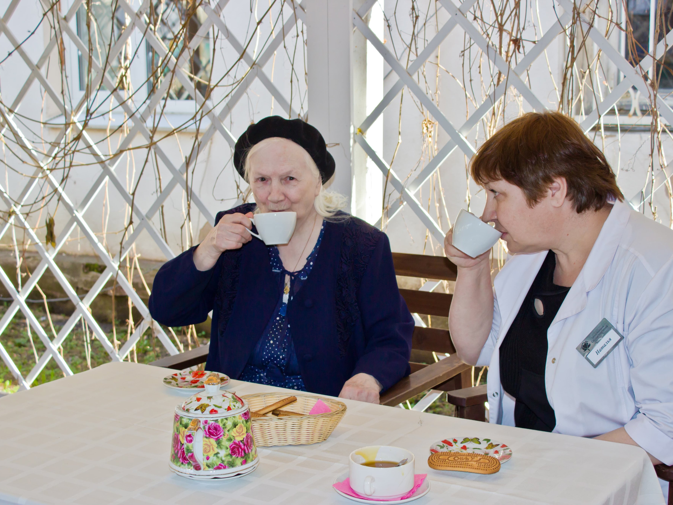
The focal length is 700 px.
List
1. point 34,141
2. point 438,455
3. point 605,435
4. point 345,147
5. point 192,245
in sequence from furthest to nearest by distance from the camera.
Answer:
point 34,141 → point 192,245 → point 345,147 → point 605,435 → point 438,455

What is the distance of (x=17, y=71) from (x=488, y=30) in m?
3.63

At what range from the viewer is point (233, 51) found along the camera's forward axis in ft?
12.2

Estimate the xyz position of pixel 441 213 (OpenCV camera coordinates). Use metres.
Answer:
(0.53, -0.20, 3.56)

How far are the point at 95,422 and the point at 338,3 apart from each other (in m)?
1.45

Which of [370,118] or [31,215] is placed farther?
[31,215]

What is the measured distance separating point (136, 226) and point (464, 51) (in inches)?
52.1

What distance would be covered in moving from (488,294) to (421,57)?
864 mm

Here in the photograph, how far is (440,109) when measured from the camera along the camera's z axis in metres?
3.50

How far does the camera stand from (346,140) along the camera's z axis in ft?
7.20

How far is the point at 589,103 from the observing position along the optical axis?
3.31m

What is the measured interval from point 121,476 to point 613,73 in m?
3.07

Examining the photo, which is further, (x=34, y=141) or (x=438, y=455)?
(x=34, y=141)

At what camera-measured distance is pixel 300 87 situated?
140 inches

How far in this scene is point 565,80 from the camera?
1.99m

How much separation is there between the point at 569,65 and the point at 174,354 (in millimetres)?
1402

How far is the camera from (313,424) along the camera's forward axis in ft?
3.56

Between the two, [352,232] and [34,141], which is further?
[34,141]

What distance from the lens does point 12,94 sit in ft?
15.5

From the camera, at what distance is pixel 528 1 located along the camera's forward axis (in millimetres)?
2969

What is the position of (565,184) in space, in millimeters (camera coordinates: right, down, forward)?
(431, -127, 1328)

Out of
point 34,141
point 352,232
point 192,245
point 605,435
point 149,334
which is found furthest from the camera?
point 149,334

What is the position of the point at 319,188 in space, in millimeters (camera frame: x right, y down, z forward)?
(-46, -170, 1880)
